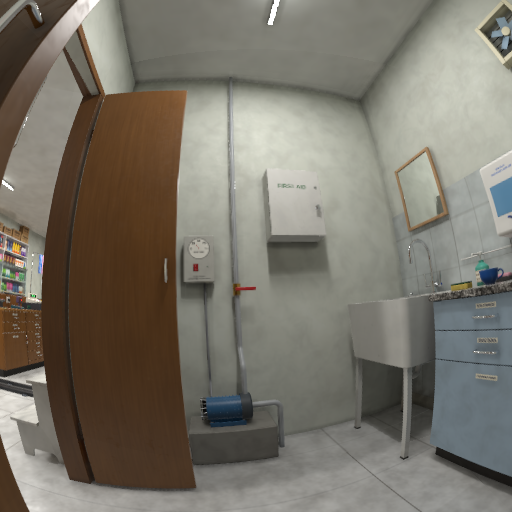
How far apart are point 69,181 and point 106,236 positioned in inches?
14.90

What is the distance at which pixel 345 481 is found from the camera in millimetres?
855

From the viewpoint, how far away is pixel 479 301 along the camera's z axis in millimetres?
739

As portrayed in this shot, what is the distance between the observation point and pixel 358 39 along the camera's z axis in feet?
4.788

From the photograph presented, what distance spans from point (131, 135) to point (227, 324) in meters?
1.199

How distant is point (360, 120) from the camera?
6.951ft

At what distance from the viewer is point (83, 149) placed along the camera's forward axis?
1083 millimetres

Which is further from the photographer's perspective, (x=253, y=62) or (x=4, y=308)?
(x=4, y=308)

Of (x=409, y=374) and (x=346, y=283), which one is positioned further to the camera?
(x=346, y=283)

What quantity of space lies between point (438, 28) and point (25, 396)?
4571 mm

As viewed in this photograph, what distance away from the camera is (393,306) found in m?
1.127

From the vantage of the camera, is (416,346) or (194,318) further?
(194,318)

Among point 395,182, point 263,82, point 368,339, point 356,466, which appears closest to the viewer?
point 356,466

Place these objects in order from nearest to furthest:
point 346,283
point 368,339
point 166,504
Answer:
point 166,504, point 368,339, point 346,283

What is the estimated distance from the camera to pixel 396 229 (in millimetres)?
1887

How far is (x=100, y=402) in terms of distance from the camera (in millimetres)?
875

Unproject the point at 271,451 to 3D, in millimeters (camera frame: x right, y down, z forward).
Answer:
(86, 1080, 1176)

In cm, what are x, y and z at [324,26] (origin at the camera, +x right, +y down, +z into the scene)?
(50.6, -169.5, 137.6)

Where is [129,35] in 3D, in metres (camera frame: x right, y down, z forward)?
(-0.932, -1.625, 1.296)

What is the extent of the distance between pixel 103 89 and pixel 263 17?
1.192 m

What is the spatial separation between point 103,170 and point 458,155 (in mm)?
2001

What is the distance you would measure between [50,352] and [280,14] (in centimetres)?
241.8

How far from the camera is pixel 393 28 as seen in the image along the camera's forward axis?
1283 mm
